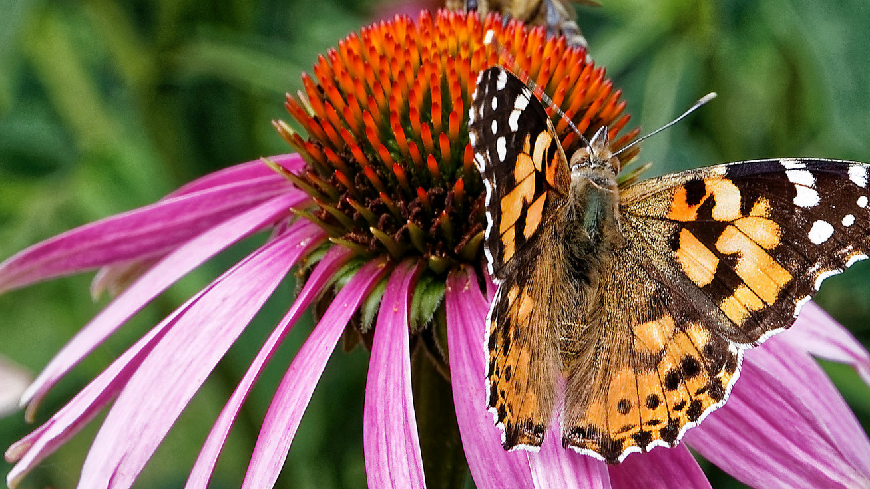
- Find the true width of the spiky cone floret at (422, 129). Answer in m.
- 0.034 m.
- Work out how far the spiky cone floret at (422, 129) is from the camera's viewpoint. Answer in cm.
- 16.4 cm.
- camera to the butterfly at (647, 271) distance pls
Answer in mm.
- 162 mm.
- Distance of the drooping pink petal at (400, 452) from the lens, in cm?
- 14.3 cm.
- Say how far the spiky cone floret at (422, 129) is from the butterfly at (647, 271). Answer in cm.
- 2.8 cm.
